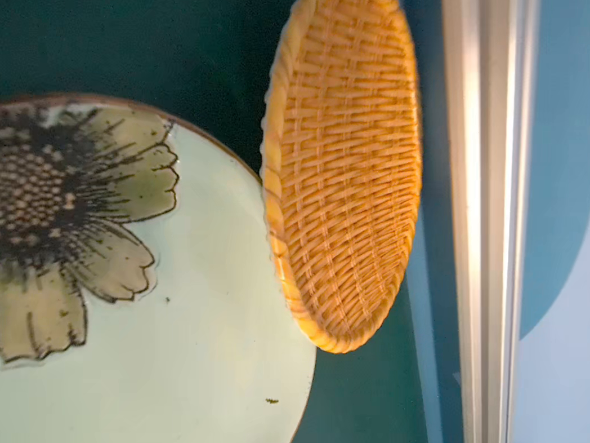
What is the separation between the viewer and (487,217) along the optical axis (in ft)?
0.68

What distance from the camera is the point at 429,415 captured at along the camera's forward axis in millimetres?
362

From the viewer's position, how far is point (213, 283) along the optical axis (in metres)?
0.17

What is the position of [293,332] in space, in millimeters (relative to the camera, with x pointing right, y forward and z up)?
(-1, 192, -56)

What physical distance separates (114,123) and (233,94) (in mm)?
69

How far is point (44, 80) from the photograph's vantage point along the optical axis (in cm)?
13.2

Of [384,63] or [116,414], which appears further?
[384,63]

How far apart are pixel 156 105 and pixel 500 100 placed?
0.15m

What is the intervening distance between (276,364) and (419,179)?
0.516 ft

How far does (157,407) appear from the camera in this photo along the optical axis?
0.15 meters

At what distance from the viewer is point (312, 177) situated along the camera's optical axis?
0.18m

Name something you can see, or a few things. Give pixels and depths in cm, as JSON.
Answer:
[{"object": "aluminium rail", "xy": [483, 222], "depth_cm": 20.9}]

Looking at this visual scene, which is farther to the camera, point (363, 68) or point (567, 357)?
point (567, 357)

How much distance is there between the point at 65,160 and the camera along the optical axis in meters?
0.12

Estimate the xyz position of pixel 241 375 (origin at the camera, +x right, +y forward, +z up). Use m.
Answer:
(-0.027, 0.180, -0.073)

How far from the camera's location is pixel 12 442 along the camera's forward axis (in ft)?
0.38

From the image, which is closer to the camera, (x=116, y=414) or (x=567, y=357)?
(x=116, y=414)

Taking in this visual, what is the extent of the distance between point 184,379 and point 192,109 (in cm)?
10.9
